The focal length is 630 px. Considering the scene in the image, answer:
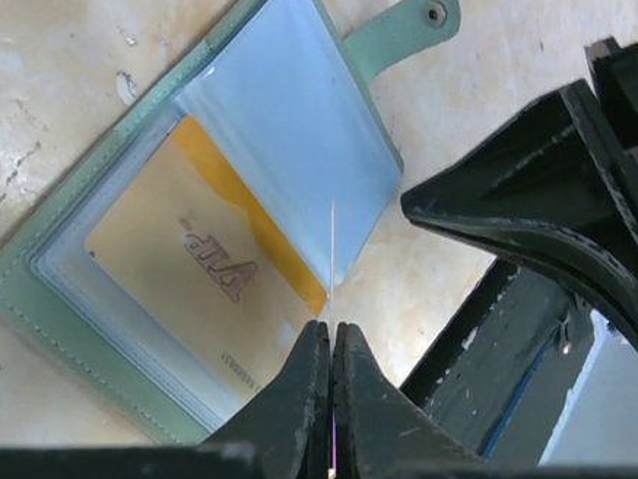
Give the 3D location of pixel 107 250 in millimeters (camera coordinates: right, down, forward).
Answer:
(-57, 3, 171)

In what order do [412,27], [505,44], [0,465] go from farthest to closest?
[505,44] → [412,27] → [0,465]

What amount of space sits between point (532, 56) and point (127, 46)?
30.0 centimetres

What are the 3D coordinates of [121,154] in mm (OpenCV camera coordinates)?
(-54, -24, 176)

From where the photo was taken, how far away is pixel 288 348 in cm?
22.5

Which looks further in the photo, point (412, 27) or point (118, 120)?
point (412, 27)

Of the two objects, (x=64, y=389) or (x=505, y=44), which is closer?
(x=64, y=389)

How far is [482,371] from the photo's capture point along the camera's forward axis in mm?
341

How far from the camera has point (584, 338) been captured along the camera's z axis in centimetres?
45.0

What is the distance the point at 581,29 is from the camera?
0.477m

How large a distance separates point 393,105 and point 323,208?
75mm

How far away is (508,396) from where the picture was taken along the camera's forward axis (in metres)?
0.365

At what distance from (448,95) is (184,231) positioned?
185 mm

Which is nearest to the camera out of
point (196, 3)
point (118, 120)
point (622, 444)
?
point (118, 120)

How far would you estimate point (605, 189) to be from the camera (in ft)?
0.696

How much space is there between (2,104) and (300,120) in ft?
0.323

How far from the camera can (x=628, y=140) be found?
22.0 centimetres

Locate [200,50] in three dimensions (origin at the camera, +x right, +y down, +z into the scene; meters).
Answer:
(-0.037, -0.059, 0.198)

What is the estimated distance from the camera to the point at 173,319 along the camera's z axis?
0.187 m

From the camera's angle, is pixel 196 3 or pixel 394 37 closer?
pixel 196 3

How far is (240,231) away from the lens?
0.206 metres

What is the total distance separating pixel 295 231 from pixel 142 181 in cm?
6.7

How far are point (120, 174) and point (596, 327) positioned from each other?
0.413m
